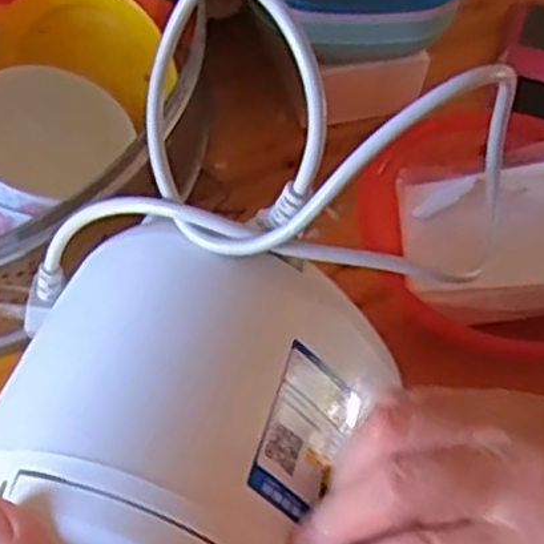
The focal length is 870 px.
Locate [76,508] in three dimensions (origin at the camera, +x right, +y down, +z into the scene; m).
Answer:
(-0.066, 0.079, 0.292)

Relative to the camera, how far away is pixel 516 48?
668 mm

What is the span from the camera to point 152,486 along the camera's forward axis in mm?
299

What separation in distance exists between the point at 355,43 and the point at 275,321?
0.898ft

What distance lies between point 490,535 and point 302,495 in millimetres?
75

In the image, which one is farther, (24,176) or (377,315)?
(377,315)

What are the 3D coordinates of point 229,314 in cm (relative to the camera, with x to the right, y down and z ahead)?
(-1.7, 1.7, 34.8)

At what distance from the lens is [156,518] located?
29.4 centimetres

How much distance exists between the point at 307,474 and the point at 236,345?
5.6 centimetres

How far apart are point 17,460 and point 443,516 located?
0.484 feet

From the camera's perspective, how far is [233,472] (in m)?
0.314

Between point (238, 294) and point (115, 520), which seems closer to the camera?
point (115, 520)

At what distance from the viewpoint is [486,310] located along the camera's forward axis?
1.666ft

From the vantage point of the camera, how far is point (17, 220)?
45.4 centimetres

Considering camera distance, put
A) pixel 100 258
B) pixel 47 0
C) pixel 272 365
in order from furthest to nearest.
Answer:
pixel 47 0
pixel 100 258
pixel 272 365

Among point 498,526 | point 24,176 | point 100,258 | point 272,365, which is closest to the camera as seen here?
point 498,526

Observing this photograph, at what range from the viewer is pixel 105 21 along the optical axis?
506mm

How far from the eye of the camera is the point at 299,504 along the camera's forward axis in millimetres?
328

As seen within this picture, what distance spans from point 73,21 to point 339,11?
0.549 ft

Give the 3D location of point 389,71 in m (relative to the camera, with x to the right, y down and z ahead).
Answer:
(0.081, -0.140, 0.601)

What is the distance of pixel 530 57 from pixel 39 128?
0.391 meters

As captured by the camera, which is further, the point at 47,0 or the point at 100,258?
the point at 47,0

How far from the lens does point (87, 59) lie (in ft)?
1.722
